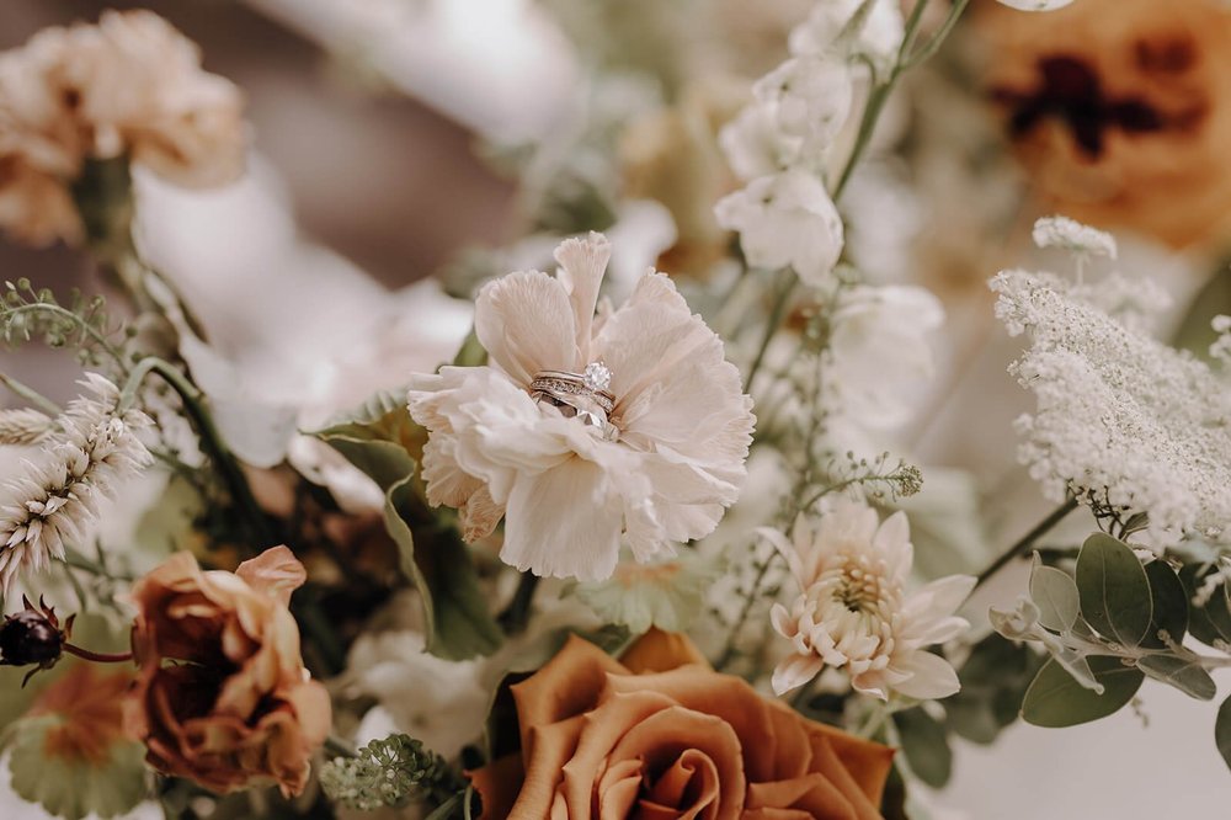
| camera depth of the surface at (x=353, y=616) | 379 millimetres |
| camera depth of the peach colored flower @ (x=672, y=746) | 295 millimetres |
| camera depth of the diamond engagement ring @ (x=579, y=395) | 271 millimetres |
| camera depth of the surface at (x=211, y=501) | 342 millimetres |
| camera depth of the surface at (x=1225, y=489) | 277 millimetres |
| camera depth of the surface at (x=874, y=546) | 294 millimetres |
